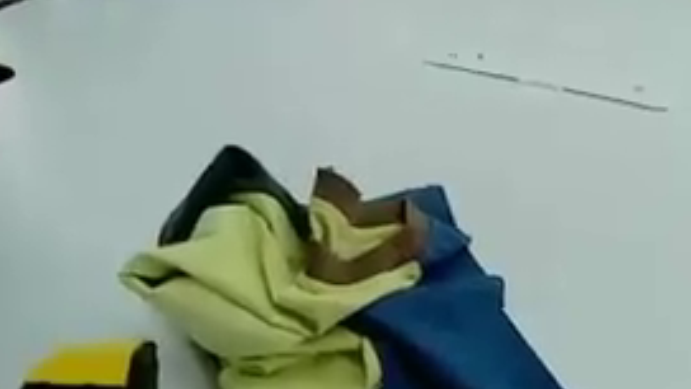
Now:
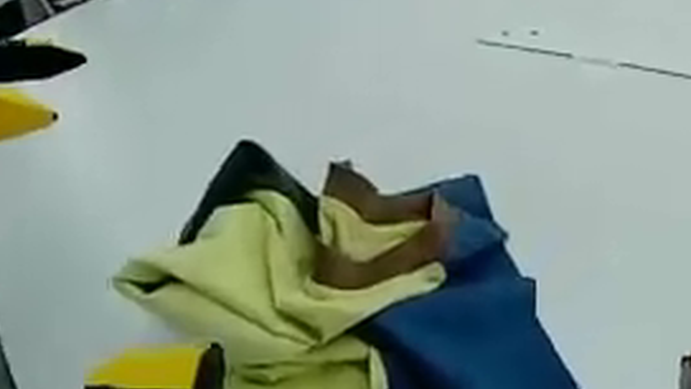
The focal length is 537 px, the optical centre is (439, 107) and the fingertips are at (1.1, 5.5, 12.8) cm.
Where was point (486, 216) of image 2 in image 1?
[451, 223]
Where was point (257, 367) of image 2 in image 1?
[253, 359]
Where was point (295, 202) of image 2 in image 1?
[283, 204]
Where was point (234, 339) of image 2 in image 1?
[230, 331]
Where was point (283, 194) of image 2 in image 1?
[272, 196]
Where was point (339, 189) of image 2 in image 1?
[327, 192]
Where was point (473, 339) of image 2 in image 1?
[455, 330]
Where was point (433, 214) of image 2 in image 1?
[407, 219]
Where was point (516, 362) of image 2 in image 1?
[495, 349]
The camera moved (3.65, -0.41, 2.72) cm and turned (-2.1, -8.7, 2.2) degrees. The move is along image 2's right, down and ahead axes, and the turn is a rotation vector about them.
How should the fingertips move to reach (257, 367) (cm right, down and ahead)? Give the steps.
Same point in image 1: (253, 359)
Lens distortion: noticeable, but triangulation still works here
Without the rotation = (253, 359) rotated by (2.1, 8.7, -2.2) degrees = (351, 331)
Parallax in x = 351 - 257 = 94 px
Pixels from centre = 351 - 439 = -88 px
Depth = (focal length * move right - pixels from centre * move ahead) / parallax = (537 * 3.65 - (-88) * 2.72) / 94 = (1960.05 - (-239.36)) / 94 = 2199.41 / 94 = 23.4 cm
Right of the camera ~ -9.1 cm
Down from the camera ~ 12.9 cm
From the fingertips = (right, down, depth) - fingertips = (-9.1, 12.9, 23.4) - (1.1, 5.5, 12.8) = (-10.2, 7.4, 10.6) cm
Is that point where the fingertips would close? no
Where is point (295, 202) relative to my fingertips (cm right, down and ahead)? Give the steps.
Same point in image 1: (283, 204)
Lens distortion: small
Without the rotation = (283, 204) rotated by (2.1, 8.7, -2.2) degrees = (372, 185)
Parallax in x = 372 - 295 = 77 px
Pixels from centre = 372 - 439 = -67 px
Depth = (focal length * move right - pixels from centre * move ahead) / parallax = (537 * 3.65 - (-67) * 2.72) / 77 = (1960.05 - (-182.24)) / 77 = 2142.29 / 77 = 27.8 cm
Right of the camera ~ -7.7 cm
Down from the camera ~ 5.1 cm
From the fingertips = (right, down, depth) - fingertips = (-7.7, 5.1, 27.8) - (1.1, 5.5, 12.8) = (-8.8, -0.4, 15.0) cm
Is that point where the fingertips would close? no
